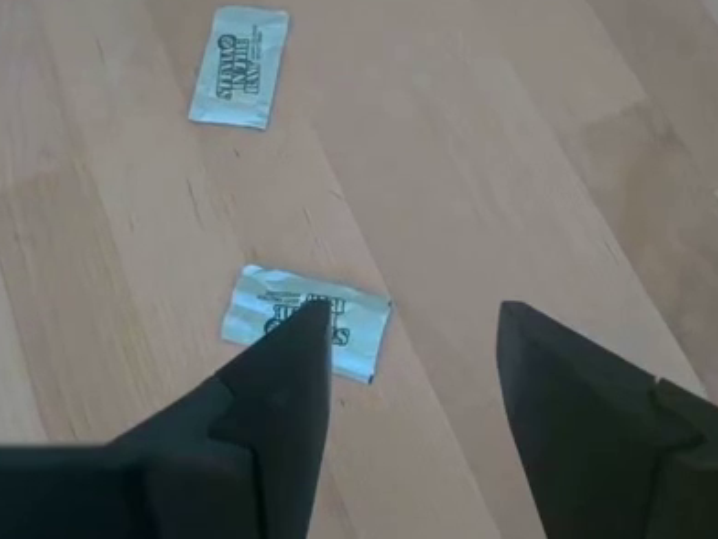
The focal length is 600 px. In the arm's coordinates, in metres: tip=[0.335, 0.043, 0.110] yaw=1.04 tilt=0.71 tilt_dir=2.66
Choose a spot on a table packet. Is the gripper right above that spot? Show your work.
Table packet: at (358, 332)
Spot straight below the gripper: (395, 404)
Error right in the image ≈ -0.014 m
Error up in the image ≈ 0.026 m
Image right, in the arm's axes = (cos(yaw), sin(yaw)) = (cos(1.04), sin(1.04)) = (0.506, 0.862)
Image up, in the arm's axes = (-sin(yaw), cos(yaw)) = (-0.862, 0.506)
Move = error right * image right + error up * image up = -0.014 * (0.506, 0.862) + 0.026 * (-0.862, 0.506) = (-0.029, 0.001) m
Goal = tip + move = (0.335, 0.043) + (-0.029, 0.001) = (0.306, 0.044) m
Distance to move = sqrt((-0.029)^2 + 0.001^2) = 0.029 m
Lined up (within 0.02 m)? 0.029 >= 0.02, so no
